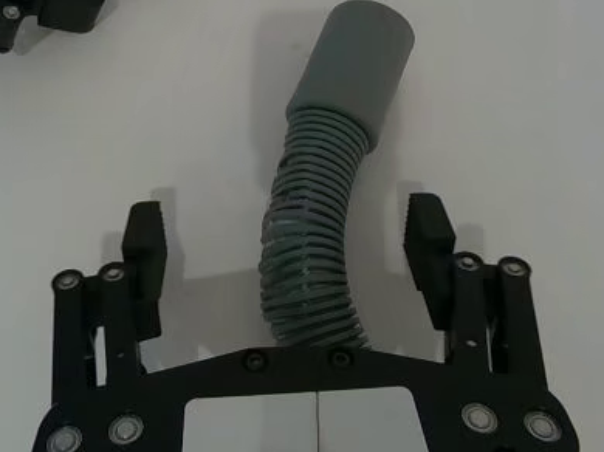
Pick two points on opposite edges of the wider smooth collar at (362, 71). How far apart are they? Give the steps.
Actual span ≈ 2.4 cm
Opposite edges: (311, 52), (397, 85)
Span in pixels = √((397 - 311)² + (85 - 52)²) = 92 px
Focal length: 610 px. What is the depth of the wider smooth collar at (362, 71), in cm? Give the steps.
Distance = focal length × actual span / span in pixels = 610 × 2.4 / 92 = 15.9 cm
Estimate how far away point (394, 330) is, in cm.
15.1
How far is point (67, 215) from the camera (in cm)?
16.9
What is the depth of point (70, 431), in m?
0.10
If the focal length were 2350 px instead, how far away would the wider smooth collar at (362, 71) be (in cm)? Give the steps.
Distance = focal length × actual span / span in pixels = 2350 × 2.4 / 92 = 61.3 cm
